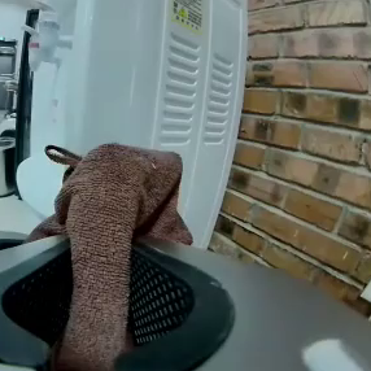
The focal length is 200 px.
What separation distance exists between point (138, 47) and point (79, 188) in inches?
5.41

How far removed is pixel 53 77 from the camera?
0.259 meters

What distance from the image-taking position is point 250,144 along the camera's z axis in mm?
469

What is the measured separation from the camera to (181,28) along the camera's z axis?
172 millimetres

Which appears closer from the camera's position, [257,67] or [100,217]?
[100,217]

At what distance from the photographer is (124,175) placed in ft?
0.301

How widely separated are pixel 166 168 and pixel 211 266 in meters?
0.055

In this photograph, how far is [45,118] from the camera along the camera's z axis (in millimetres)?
291

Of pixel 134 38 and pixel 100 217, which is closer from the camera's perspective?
pixel 100 217

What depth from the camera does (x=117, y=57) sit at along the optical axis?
0.431 ft

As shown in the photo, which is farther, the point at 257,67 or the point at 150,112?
the point at 257,67

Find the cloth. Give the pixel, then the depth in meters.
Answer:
[118,200], 0.087 meters

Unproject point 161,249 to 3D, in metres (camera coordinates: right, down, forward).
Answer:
(-0.010, 0.029, 0.092)

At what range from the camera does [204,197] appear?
1.065 feet

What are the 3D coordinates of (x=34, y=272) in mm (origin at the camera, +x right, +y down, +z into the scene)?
(-51, 36, 57)

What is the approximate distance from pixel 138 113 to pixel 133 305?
14.9 centimetres

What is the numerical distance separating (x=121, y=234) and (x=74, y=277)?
0.030 meters

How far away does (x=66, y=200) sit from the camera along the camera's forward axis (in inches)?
3.33
